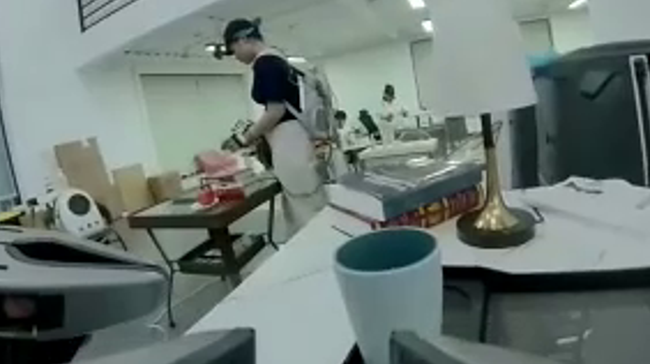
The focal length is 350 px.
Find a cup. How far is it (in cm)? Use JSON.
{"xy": [404, 254], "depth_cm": 27.3}
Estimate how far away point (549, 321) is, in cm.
29.3
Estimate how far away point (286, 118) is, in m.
1.701
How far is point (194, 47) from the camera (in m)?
5.238
